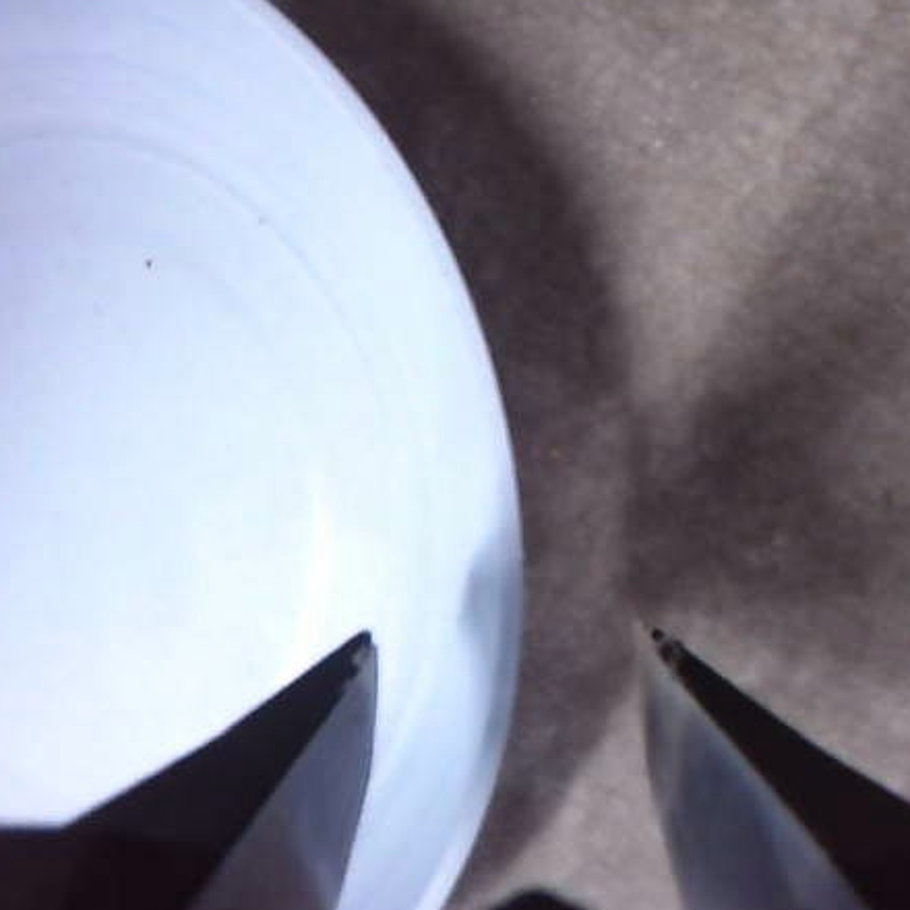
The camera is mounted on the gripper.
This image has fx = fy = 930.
Q1. If the end effector should aim straight at the pale blue plate at pixel (116, 458), what in-plane move is needed?
(A) 2.9 inches left; 0.5 inches up
(B) 2.9 inches right; 0.5 inches up
A1. (A) 2.9 inches left; 0.5 inches up

Q2. how far forward along the tool axis is the pale blue plate at pixel (116, 458) relative to the finger tips
(A) 0.6 inches
(B) 0.8 inches
(C) 1.9 inches
(D) 1.2 inches
A2. (C) 1.9 inches

